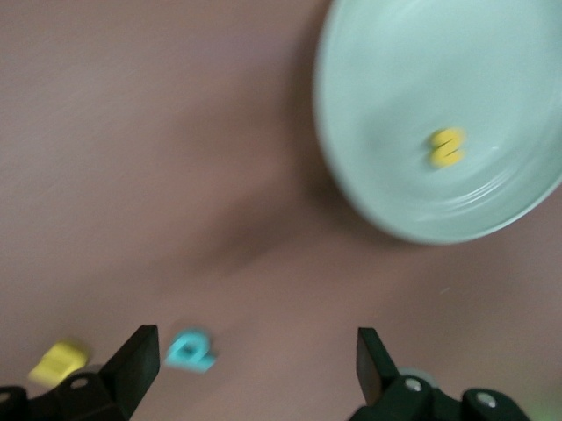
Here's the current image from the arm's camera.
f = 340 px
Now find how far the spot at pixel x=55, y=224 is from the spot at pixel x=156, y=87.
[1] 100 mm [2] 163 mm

1

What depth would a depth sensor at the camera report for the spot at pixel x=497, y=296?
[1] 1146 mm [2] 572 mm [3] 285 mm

3

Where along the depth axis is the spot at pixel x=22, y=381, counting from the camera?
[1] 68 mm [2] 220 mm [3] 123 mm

2

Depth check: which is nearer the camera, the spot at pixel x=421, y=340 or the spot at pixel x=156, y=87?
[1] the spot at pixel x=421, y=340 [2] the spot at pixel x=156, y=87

2

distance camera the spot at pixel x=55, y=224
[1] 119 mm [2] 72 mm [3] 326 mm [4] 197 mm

4

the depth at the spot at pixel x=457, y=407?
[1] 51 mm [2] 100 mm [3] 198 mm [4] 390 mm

2

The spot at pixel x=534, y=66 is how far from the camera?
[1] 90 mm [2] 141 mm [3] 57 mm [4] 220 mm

4

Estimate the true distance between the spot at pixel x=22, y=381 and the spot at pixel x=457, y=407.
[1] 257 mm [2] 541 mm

1

